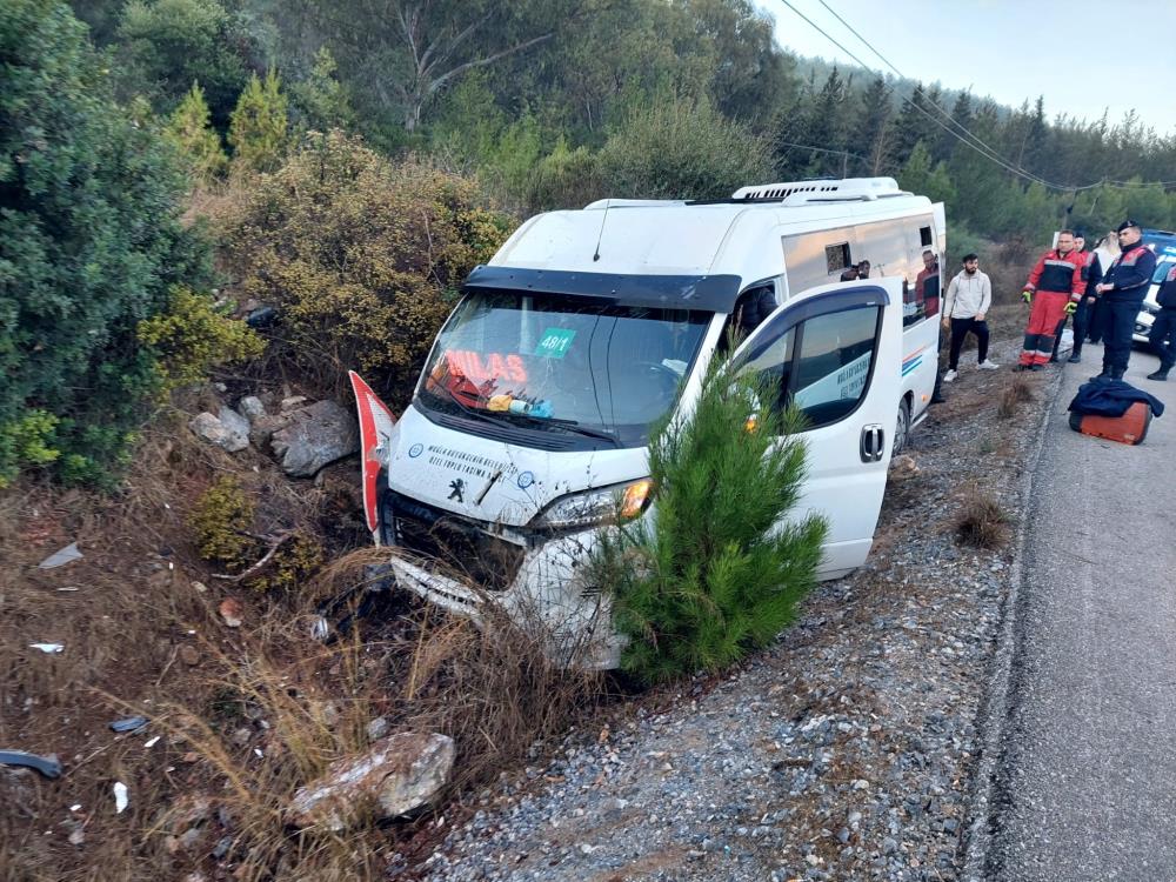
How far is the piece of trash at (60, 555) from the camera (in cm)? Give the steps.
Edge pixels: (39, 567), (78, 547)
Actual span ≈ 25.6 cm
Span in pixels = √((78 - 39)² + (567 - 547)²) = 44 px
Focal length ≈ 810 px
Depth = focal length × actual span / span in pixels = 810 × 25.6 / 44 = 471.3 cm
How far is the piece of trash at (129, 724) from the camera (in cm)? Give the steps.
Edge pixels: (110, 728), (148, 721)
Actual span ≈ 19.5 cm
Span in pixels = √((148 - 110)² + (728 - 721)²) = 39 px
Depth = focal length × actual span / span in pixels = 810 × 19.5 / 39 = 405.0 cm
